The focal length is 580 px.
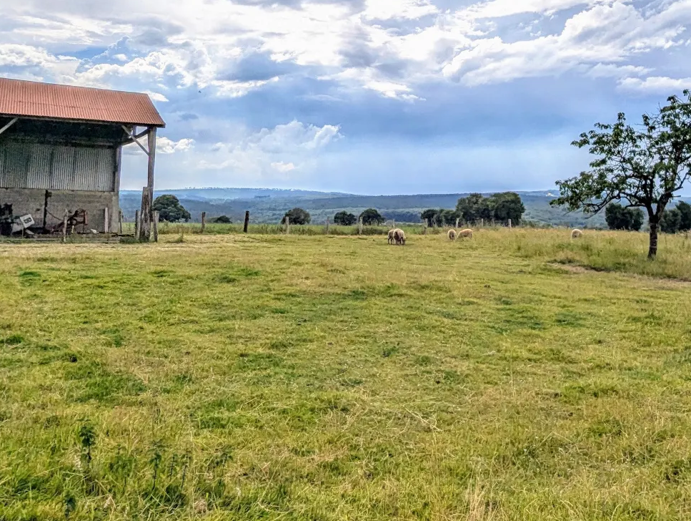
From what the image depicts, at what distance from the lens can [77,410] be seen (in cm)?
665

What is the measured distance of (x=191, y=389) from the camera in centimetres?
740

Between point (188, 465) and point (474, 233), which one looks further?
point (474, 233)

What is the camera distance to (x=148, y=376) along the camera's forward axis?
25.6 ft

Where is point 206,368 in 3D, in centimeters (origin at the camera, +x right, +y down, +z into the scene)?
(-164, 125, 815)

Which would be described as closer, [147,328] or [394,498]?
[394,498]

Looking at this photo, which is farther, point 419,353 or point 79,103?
point 79,103

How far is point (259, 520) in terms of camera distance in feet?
14.9

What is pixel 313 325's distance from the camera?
417 inches

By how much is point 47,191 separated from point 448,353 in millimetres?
22900

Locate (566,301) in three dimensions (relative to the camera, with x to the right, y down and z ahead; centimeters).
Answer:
(530, 92, 1347)

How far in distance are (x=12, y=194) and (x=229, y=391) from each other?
22.9 metres

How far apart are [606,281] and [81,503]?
16.2 m

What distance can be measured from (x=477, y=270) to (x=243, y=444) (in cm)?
1408

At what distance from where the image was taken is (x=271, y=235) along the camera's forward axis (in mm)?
34662

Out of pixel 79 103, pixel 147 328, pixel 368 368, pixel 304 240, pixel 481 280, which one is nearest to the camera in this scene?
pixel 368 368

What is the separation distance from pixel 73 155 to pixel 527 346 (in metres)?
23.6

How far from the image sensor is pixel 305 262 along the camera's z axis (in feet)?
61.8

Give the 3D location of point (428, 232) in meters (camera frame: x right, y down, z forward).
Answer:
(6.17, -2.17, 40.99)

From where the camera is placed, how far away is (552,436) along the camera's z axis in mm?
5772

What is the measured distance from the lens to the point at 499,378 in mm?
7793

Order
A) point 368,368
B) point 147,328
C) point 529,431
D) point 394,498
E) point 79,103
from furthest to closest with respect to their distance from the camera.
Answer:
1. point 79,103
2. point 147,328
3. point 368,368
4. point 529,431
5. point 394,498

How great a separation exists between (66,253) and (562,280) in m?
15.3
